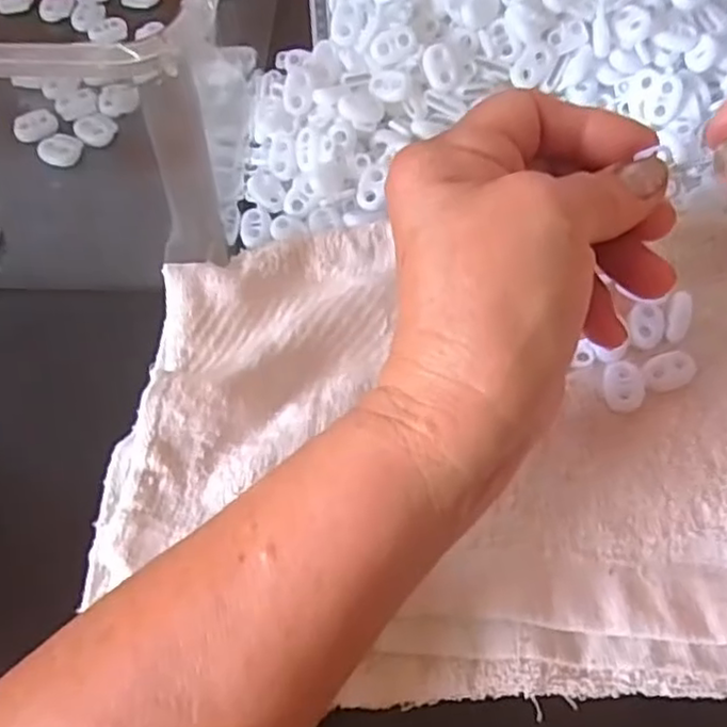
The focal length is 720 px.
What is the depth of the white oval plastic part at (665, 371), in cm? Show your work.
Edge pixels: (644, 378), (695, 364)
Actual size ≈ 2.2 cm
Apparent size = √((695 − 644)² + (378 − 364)²) = 53 px
Distance from the camera = focal length × actual size / apparent size = 720 × 2.2 / 53 = 29.9 cm
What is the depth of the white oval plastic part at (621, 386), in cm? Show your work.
Edge pixels: (623, 360), (623, 412)
Actual size ≈ 2.1 cm
Apparent size = 412 − 360 = 52 px
Distance from the camera = focal length × actual size / apparent size = 720 × 2.1 / 52 = 29.1 cm
